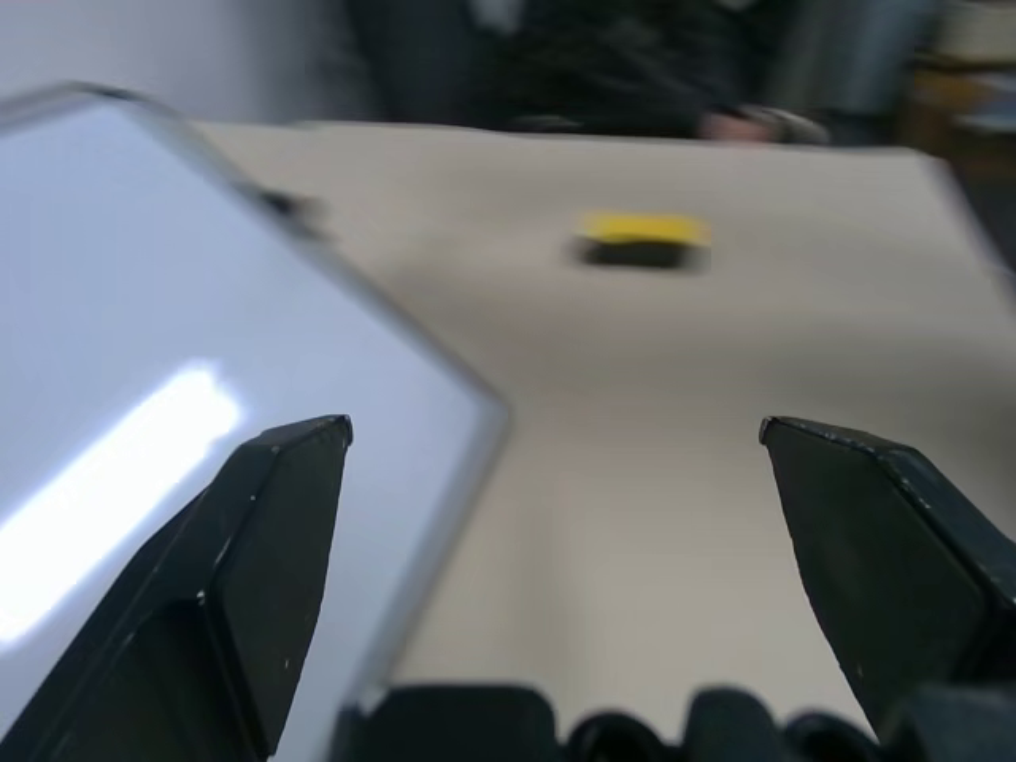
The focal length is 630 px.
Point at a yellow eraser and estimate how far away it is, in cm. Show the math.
Position in the image: (605, 226)
Edge pixels: (586, 228), (708, 230)
Size in pixels = sqrt((708 - 586)^2 + (230 - 228)^2) = 122 px
Physical size ≈ 7.5 cm
Depth = focal length * physical size / size in pixels = 630 * 7.5 / 122 = 38.7 cm
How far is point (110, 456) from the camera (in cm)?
16.1
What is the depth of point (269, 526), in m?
0.069
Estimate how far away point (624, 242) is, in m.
0.373
